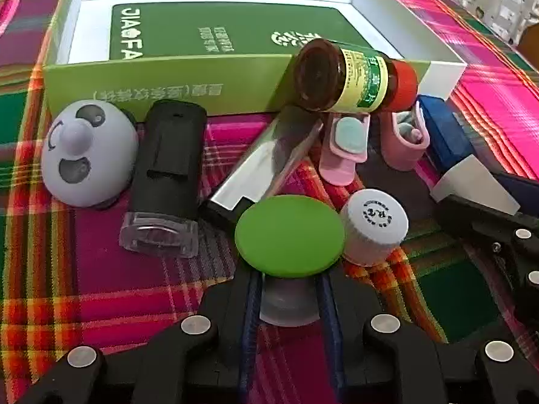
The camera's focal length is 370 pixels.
How much distance separates the camera from the round green cap, in centimeters? Tell me briefly.
=> From where the picture was taken, the round green cap is about 10.8 centimeters away.
How broad is the round green cap, in centimeters? Tell me briefly.
=> Width-wise, the round green cap comes in at 3.2 centimeters.
What's the camera's distance to the green box, in centimeters? Tell me briefly.
=> Measured from the camera, the green box is 16.5 centimeters away.
